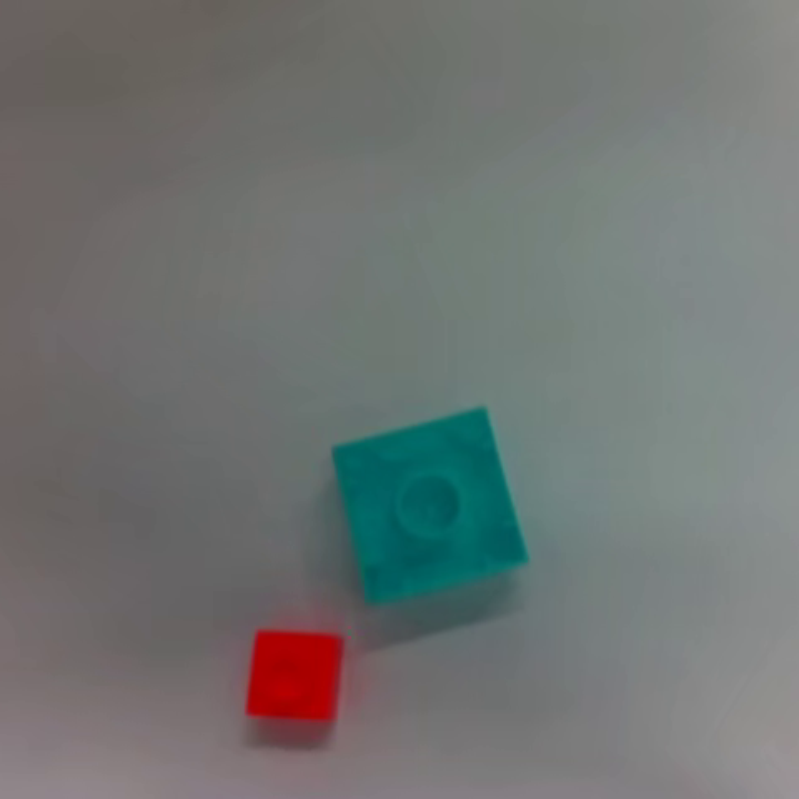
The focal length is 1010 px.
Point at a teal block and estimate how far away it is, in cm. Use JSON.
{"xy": [430, 525], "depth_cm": 20.4}
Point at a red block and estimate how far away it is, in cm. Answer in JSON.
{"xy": [295, 673], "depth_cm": 20.0}
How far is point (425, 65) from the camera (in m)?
0.237
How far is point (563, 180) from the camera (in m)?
0.229
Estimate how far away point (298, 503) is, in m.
0.213
